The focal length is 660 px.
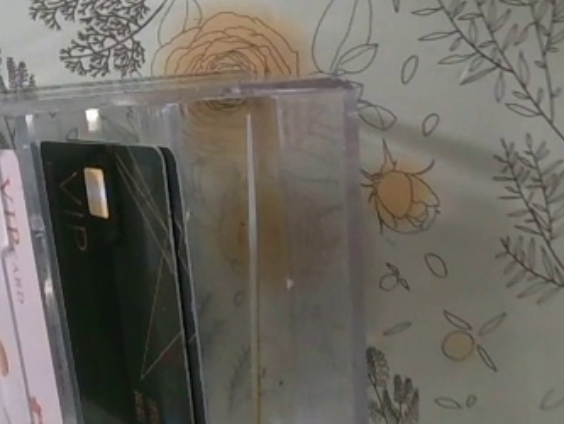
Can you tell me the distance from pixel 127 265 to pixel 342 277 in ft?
0.219

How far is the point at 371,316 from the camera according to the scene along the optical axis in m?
0.193

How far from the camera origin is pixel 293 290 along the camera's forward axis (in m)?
0.184

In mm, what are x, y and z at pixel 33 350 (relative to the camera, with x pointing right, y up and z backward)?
(-60, -33, -155)

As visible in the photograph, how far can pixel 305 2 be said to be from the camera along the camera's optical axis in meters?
0.175

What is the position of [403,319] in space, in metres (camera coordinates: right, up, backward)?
(0.035, -0.031, -0.193)

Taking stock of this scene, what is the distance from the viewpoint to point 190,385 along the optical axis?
0.136 meters

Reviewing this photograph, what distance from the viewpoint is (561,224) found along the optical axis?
18.7 centimetres

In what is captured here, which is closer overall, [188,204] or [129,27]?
[188,204]

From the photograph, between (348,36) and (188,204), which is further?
(348,36)

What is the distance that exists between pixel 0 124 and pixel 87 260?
0.037 m

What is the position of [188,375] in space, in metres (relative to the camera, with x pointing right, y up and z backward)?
(-0.019, -0.034, -0.136)

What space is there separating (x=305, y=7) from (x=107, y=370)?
0.106 meters

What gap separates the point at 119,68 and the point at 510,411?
0.151m

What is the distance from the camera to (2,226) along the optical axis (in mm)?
153

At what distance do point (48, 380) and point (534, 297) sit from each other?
0.439 feet

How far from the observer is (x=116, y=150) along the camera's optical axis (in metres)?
0.137

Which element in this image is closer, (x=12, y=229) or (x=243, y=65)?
(x=12, y=229)

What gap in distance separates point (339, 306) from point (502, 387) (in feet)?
0.184

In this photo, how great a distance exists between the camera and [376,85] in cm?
17.9

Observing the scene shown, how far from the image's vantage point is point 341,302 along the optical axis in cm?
18.8
